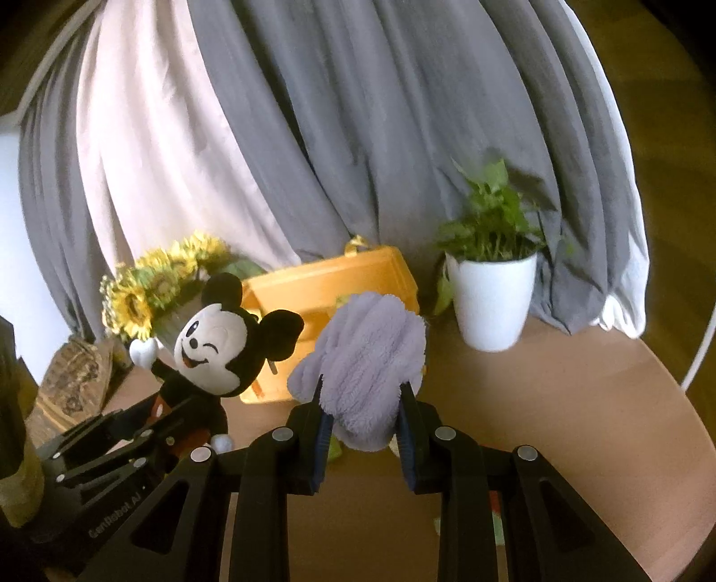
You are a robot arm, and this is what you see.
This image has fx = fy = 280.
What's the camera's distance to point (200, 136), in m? Approximately 0.391 m.
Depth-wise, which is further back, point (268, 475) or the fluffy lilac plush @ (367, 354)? The fluffy lilac plush @ (367, 354).
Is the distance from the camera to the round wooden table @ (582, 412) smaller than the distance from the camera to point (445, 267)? Yes.
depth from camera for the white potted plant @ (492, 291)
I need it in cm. Approximately 33.4 cm.
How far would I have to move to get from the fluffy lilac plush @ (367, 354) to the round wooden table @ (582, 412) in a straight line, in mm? Approximately 331 mm.
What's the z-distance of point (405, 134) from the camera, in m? Approximately 0.351 m.
